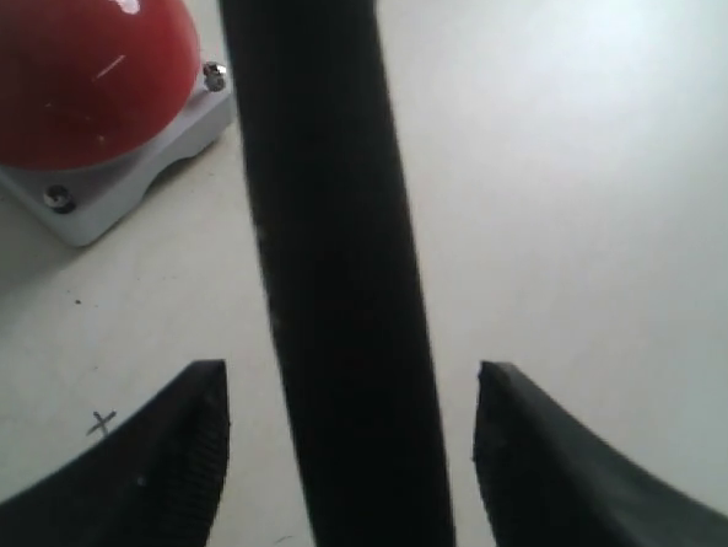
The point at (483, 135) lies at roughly 0.275 m from the camera.
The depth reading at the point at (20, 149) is 0.182 m.
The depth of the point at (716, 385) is 0.252 m.
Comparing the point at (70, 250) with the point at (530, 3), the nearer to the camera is the point at (70, 250).
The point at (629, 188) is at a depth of 0.280 m.
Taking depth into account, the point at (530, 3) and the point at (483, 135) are 0.092 m apart.
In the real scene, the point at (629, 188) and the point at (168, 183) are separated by 0.203 m, point to point.
